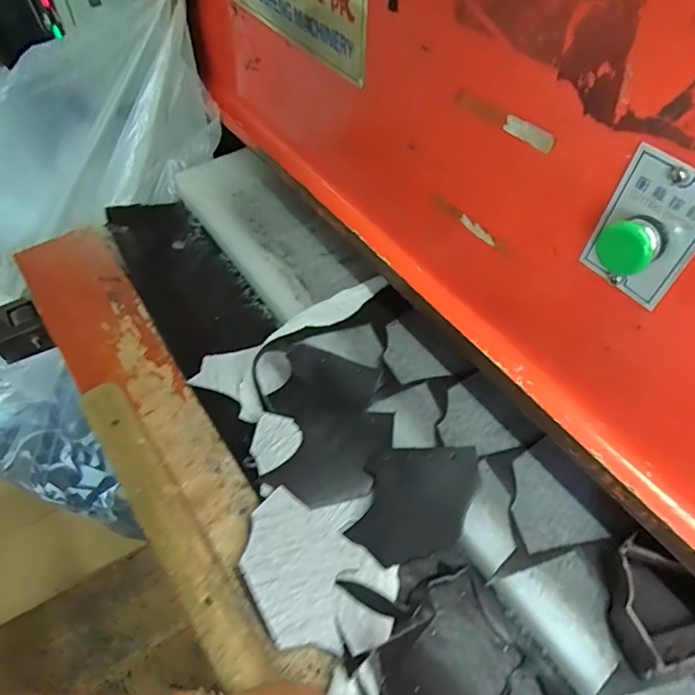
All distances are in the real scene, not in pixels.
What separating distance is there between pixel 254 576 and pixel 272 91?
0.57 metres

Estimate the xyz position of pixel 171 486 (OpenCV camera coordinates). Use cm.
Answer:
(-16.1, 12.8, 45.8)

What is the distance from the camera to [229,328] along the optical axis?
0.64m

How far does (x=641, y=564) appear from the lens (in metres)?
0.44

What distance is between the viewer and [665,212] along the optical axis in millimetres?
323

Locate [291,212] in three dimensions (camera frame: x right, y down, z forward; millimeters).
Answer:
(-77, -181, 703)

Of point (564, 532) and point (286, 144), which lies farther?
point (286, 144)

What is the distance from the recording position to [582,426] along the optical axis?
17.49 inches

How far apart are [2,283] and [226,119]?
1.716ft

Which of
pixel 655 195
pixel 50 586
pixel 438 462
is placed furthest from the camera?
pixel 50 586

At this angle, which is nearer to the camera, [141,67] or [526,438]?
[526,438]

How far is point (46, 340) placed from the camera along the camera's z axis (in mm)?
660

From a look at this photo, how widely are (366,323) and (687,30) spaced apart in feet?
1.24

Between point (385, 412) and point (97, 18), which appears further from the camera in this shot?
point (97, 18)

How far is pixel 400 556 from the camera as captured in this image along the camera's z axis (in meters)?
0.46

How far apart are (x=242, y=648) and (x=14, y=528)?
1.35m

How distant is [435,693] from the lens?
40.0 centimetres

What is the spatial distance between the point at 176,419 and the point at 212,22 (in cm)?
52.9

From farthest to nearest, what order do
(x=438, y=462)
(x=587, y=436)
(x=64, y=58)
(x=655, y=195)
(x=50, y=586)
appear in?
(x=50, y=586) > (x=64, y=58) > (x=438, y=462) > (x=587, y=436) > (x=655, y=195)

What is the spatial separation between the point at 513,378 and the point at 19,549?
1.52 metres

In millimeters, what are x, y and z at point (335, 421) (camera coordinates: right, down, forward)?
(-13, 76, 522)

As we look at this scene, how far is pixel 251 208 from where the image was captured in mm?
722

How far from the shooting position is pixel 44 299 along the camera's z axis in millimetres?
782
